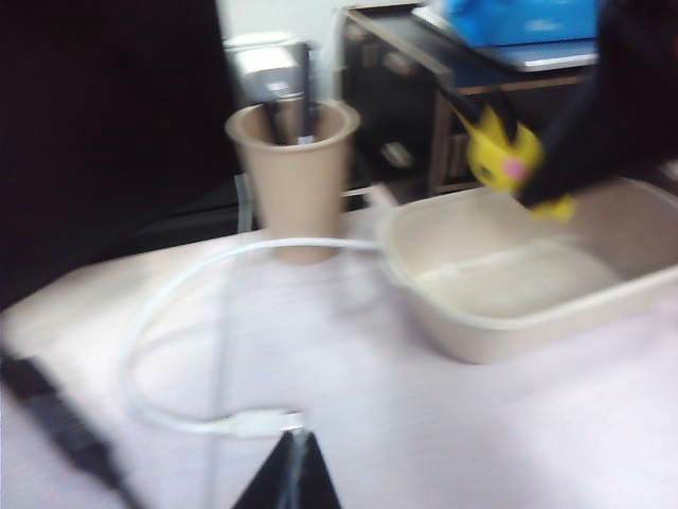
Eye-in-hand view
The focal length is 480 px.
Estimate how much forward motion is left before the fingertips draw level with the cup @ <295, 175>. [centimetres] 20.2 centimetres
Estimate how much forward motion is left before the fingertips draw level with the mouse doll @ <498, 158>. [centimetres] 14.2 centimetres
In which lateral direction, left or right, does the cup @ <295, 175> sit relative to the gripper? Left
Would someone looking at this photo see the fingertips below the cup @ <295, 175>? Yes
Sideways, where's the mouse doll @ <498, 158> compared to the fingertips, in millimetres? 74 millimetres right
